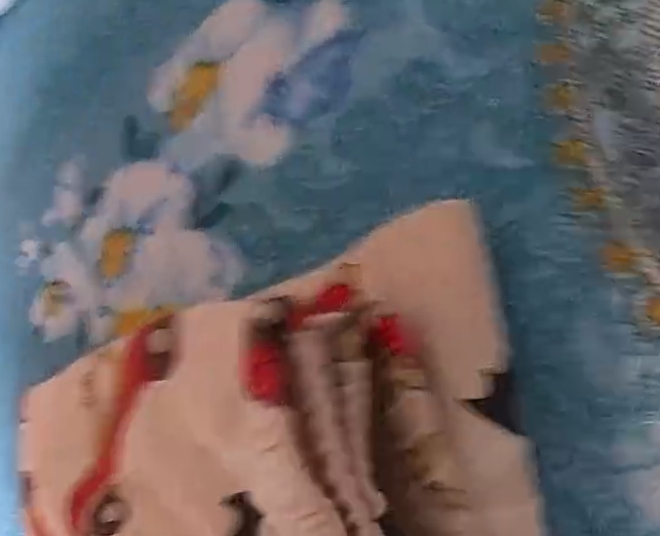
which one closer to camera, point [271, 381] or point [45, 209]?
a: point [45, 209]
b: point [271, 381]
b
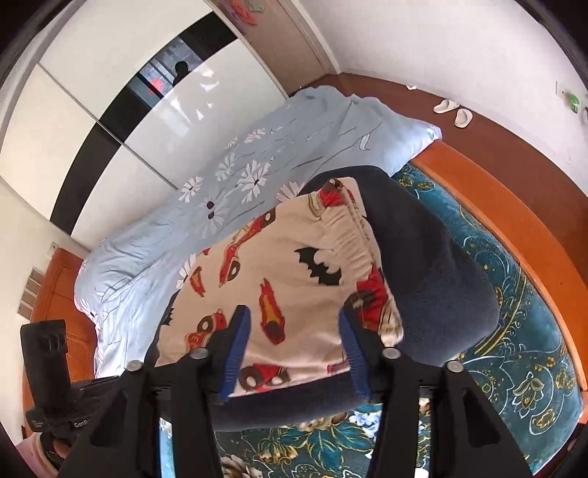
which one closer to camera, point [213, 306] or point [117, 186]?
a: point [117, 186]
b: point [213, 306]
b
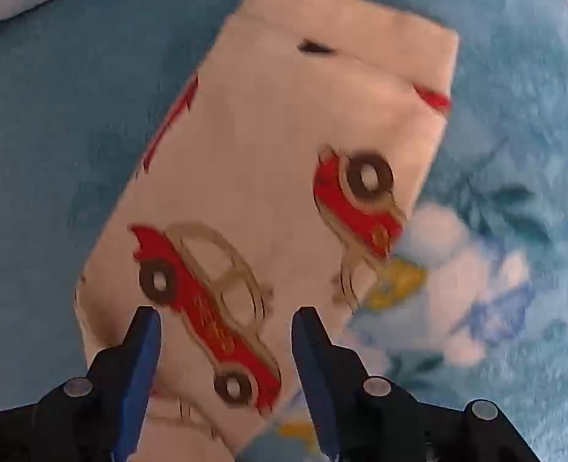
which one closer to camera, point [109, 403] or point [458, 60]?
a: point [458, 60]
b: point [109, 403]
b
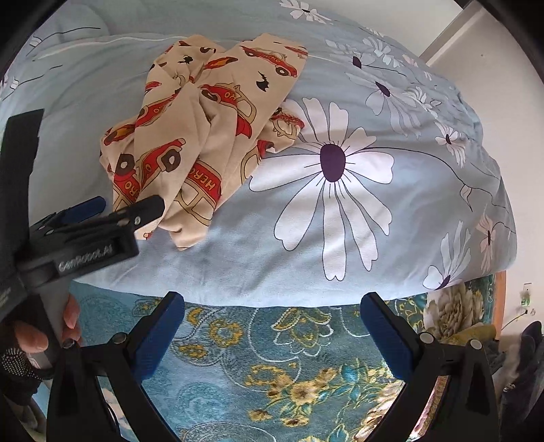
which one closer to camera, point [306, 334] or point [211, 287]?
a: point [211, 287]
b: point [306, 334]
a
